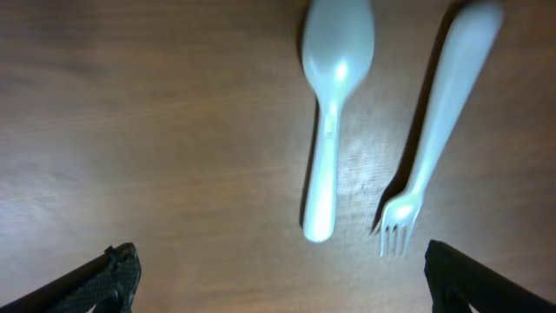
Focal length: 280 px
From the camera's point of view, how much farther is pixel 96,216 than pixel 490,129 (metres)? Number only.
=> 0.029
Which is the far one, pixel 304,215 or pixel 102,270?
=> pixel 304,215
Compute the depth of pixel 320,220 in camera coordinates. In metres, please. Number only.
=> 0.190
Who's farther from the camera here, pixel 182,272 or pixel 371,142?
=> pixel 182,272
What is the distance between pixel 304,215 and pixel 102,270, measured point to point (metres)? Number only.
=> 0.135
